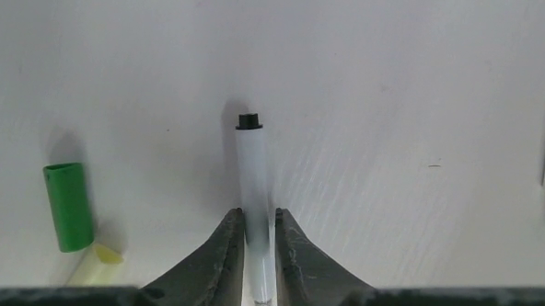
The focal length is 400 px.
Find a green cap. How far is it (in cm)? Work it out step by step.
Location: (64, 175)
Edges: (62, 164), (78, 250)
Span in the image = √((78 − 62)² + (250 − 164)²) = 87 px
Physical span ≈ 3.1 cm
Distance from the camera = focal length × physical span / span in the image = 400 × 3.1 / 87 = 14.3 cm
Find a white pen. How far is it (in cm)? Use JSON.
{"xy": [249, 132], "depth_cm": 14.0}
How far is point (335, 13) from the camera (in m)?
0.14
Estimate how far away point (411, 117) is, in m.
0.15
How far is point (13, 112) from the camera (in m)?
0.14
